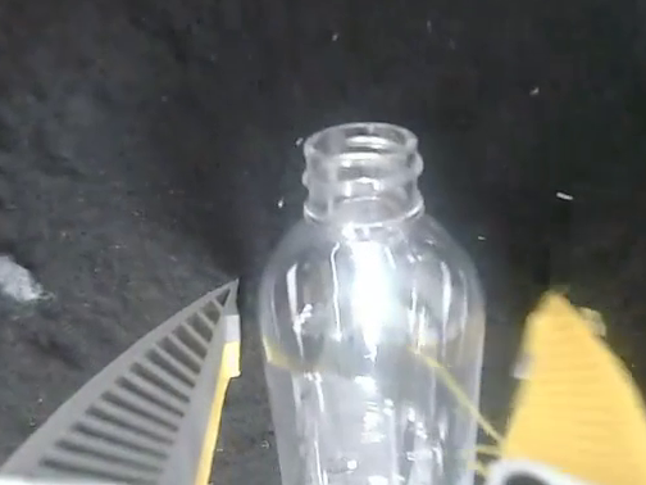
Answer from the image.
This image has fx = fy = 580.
how much farther is the point at (74, 314) compared to the point at (332, 144)
2.6 cm.
Calculate the distance from the point at (591, 238) to the point at (7, 78).
12.3 cm.
How far from the camera would you say the point at (591, 238) is?
12.9 cm.
What distance separates the point at (7, 78) from the camera?
10.7 cm.
distance camera the point at (401, 19)
10.6 cm.
Is the point at (105, 386) further back in the scene than the point at (212, 141)?
Nope.
